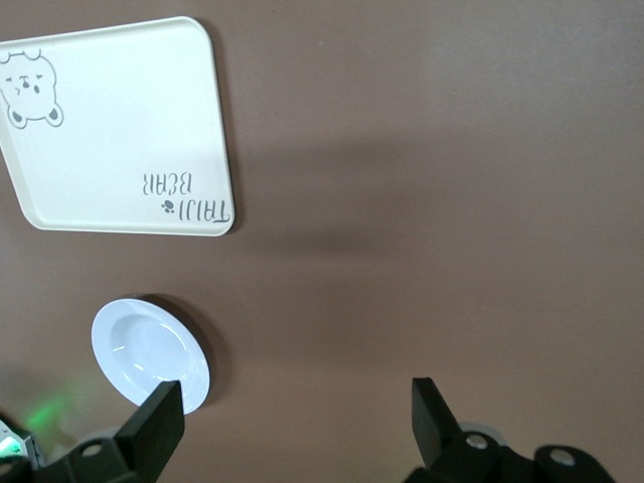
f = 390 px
What distance is the plate at pixel (151,353) from the camera at?
64.0 centimeters
Who's closer to the camera, the spot at pixel (323,100) or the spot at pixel (53,408)?
the spot at pixel (323,100)
Compute the norm of the vector from the plate at pixel (151,353) to the spot at pixel (111,49).
45.4 centimeters
Along the viewing direction, how far away is the spot at pixel (399,258)?
47.3 centimeters
